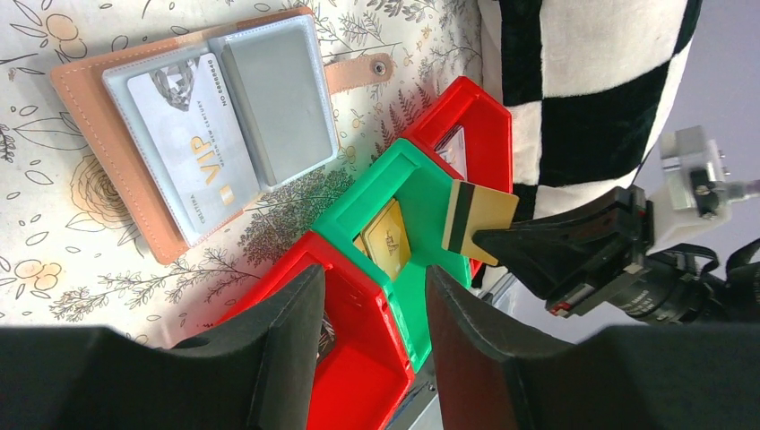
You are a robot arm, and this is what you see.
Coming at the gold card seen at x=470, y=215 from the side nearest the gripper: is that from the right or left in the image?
Left.
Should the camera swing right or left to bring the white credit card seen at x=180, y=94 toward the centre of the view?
Left.
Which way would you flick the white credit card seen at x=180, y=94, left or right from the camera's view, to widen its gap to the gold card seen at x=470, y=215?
Left.
